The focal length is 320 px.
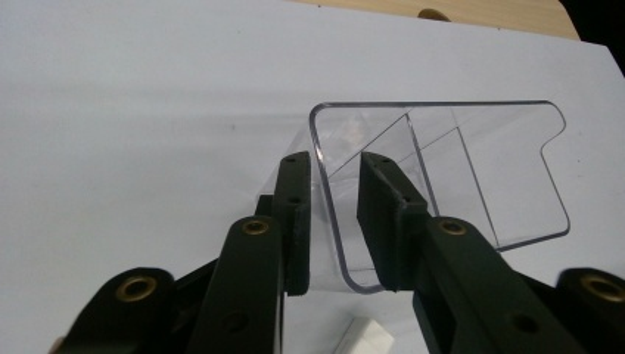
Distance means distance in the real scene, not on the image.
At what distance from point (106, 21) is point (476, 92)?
29.2 cm

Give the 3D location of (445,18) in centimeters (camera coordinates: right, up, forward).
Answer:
(14.4, 16.8, 33.8)

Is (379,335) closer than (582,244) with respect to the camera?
Yes

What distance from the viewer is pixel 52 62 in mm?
177

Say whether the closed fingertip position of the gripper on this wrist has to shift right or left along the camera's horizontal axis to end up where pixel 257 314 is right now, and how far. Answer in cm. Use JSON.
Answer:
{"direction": "left", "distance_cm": 1.9}

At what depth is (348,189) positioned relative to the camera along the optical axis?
21.2cm

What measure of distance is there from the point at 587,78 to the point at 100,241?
0.490 metres

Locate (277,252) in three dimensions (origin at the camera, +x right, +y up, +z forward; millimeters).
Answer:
(-7, -16, 66)

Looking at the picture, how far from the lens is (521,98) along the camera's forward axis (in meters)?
0.309

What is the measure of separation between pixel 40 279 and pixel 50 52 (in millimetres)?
124

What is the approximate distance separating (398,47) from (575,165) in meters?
0.210

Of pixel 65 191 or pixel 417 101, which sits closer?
pixel 65 191

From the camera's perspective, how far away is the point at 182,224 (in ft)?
0.566

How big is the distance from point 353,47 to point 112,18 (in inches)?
6.53

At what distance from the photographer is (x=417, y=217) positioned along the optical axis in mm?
79

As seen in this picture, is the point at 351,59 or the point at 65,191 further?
the point at 351,59

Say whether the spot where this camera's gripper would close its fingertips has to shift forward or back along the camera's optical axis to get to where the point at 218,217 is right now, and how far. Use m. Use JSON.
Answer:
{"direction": "forward", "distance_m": 0.068}

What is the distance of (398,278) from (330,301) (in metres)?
0.115

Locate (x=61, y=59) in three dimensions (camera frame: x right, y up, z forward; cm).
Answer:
(-14.1, 6.6, 17.9)

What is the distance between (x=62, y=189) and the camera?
0.159m

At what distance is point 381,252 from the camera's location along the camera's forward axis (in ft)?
0.294

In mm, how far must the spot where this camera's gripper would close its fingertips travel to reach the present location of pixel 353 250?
97

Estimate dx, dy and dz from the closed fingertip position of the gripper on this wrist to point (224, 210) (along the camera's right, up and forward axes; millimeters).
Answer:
(-60, -13, 70)

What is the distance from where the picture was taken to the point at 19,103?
165mm

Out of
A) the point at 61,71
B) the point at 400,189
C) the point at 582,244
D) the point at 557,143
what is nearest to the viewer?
the point at 400,189

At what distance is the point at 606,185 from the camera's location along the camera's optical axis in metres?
0.314

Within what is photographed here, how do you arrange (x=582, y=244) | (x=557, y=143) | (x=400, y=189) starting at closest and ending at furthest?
(x=400, y=189)
(x=582, y=244)
(x=557, y=143)
